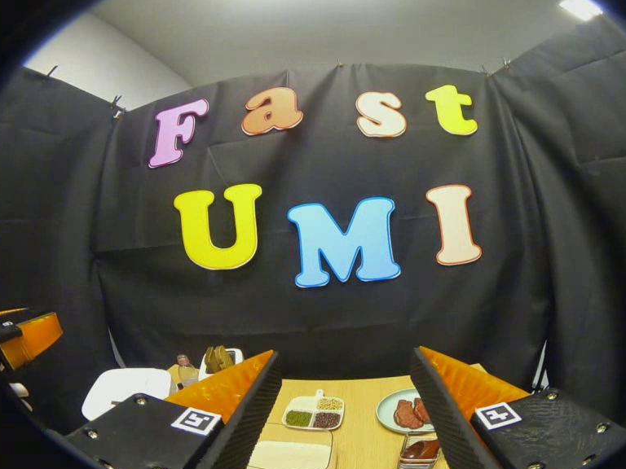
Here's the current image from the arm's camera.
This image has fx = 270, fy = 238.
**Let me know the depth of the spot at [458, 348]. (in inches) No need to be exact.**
30

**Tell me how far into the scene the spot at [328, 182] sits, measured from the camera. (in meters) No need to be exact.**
0.86

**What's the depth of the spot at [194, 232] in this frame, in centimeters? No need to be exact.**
87

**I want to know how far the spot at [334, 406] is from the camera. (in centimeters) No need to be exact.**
56

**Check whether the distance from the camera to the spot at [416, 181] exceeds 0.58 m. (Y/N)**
Y.

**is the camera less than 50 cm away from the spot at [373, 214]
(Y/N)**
N.

